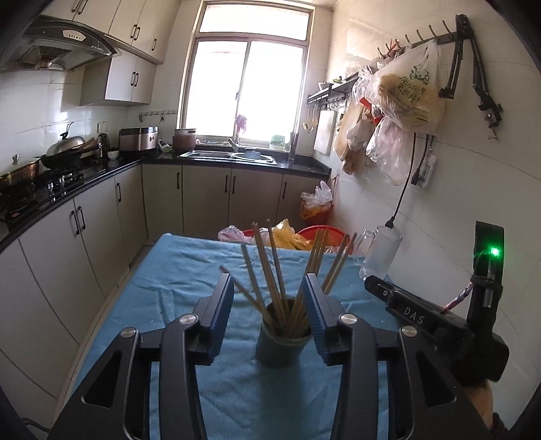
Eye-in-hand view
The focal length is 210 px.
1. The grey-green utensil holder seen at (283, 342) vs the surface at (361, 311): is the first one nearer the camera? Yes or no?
Yes
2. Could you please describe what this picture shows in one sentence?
A kitchen with cabinets, a stove and a bright window is seen behind a blue-covered table, where a dark round holder full of long thin sticks stands between black gripper parts.
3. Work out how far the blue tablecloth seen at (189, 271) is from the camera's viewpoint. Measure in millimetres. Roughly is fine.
469 millimetres
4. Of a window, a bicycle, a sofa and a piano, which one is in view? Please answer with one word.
Window
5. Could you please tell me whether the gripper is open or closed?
The gripper is open.
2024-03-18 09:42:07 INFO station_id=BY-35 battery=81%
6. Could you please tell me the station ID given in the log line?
It is BY-35.
